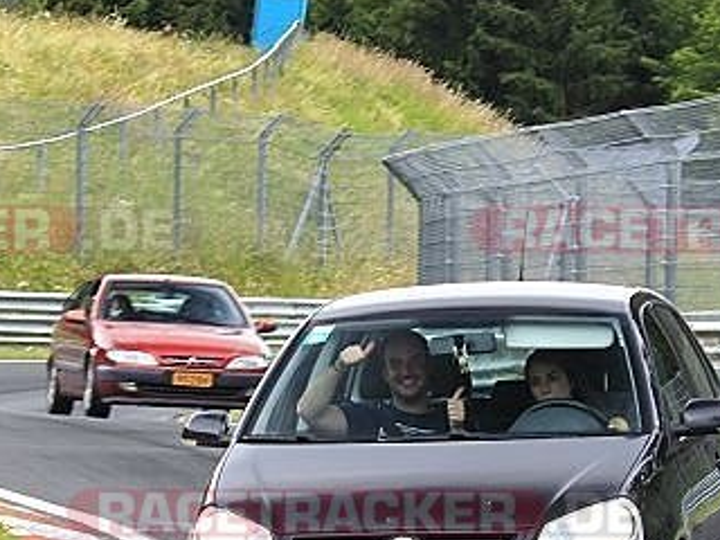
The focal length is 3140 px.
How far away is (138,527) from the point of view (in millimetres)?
16880

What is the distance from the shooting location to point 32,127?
172ft

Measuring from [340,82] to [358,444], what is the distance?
65.4 metres

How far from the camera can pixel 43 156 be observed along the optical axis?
4966 centimetres

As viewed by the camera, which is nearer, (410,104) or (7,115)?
(7,115)

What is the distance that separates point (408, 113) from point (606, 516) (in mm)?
66609

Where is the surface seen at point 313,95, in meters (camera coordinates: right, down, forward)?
(-1.07, -4.06, 73.27)

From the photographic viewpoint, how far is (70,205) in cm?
5078

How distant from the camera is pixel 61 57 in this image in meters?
66.9

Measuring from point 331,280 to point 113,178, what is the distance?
4290 millimetres

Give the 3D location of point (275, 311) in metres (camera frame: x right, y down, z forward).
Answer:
(-1.21, 0.60, 45.12)

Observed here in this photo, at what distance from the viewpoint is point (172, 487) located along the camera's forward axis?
63.7ft

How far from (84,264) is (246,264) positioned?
9.02ft

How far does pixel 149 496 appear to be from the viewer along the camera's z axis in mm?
18661

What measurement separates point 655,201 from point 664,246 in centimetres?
51

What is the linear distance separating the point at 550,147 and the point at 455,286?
20.8 meters

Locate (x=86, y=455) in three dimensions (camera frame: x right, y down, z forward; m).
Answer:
(-1.92, 1.30, 22.08)

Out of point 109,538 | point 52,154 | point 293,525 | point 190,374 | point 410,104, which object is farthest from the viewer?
point 410,104

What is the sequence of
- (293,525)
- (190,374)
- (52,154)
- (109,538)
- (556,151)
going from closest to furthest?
1. (293,525)
2. (109,538)
3. (190,374)
4. (556,151)
5. (52,154)

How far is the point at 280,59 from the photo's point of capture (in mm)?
73152

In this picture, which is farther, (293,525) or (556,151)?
(556,151)

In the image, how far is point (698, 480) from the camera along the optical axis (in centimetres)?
1080

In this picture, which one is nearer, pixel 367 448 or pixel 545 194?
pixel 367 448
